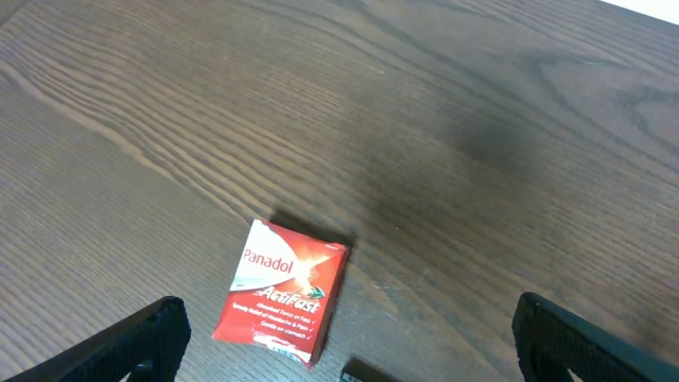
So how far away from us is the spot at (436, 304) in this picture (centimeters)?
25.5
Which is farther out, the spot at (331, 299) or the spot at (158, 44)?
spot at (158, 44)
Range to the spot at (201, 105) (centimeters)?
32.6
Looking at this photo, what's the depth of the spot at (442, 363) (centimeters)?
24.2
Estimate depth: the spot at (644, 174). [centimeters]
27.4
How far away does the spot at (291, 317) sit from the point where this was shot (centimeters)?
22.5
